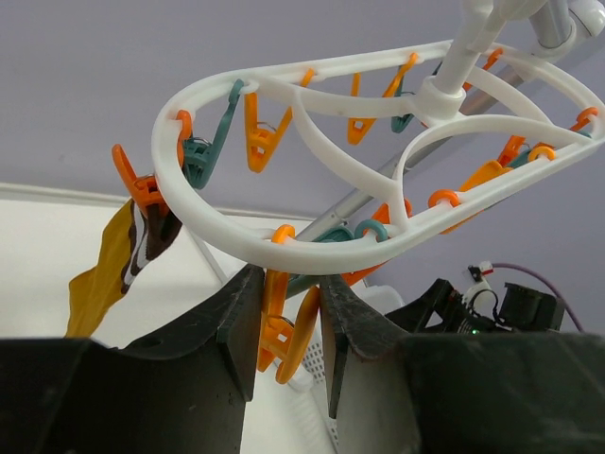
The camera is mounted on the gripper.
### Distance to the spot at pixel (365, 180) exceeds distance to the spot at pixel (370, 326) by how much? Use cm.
~6.9 centimetres

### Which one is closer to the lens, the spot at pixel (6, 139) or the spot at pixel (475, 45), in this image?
the spot at pixel (475, 45)

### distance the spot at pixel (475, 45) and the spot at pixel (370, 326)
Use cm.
~15.2 centimetres

